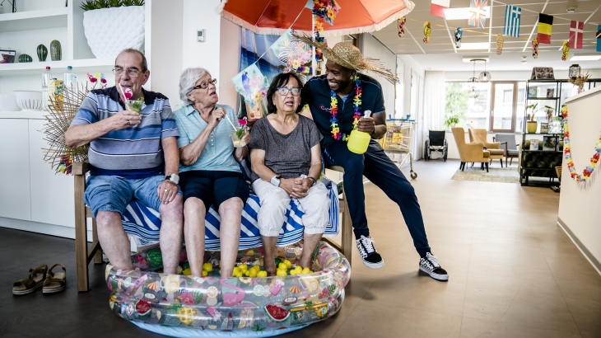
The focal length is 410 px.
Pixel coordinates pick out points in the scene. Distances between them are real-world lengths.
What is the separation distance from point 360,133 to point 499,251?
63.3 inches

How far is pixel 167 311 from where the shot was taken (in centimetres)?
173

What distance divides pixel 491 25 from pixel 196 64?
5.33 meters

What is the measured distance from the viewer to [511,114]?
42.0 feet

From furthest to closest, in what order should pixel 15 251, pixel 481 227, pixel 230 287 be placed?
1. pixel 481 227
2. pixel 15 251
3. pixel 230 287

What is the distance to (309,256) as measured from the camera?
2234 mm

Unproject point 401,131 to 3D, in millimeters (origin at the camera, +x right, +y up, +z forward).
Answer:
(1838, 683, 7414)

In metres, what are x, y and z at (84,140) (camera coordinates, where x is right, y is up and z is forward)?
(-1.07, 0.14, 2.01)

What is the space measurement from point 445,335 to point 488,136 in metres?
12.3

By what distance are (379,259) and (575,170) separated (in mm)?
2274

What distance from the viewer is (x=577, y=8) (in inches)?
220

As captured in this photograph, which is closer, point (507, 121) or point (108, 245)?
point (108, 245)

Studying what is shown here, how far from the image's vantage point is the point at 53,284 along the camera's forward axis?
6.92 ft

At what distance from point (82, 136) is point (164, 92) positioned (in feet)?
3.51

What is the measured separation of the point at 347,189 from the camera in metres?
2.39

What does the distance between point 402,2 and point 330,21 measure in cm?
51

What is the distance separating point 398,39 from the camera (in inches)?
306

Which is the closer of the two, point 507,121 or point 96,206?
point 96,206

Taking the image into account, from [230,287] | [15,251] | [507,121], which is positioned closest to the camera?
[230,287]

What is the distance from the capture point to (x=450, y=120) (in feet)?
42.6

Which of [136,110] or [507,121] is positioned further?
[507,121]

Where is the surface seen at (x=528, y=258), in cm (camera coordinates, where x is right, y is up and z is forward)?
(164, -64, 293)

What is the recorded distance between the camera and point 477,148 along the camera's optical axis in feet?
31.0
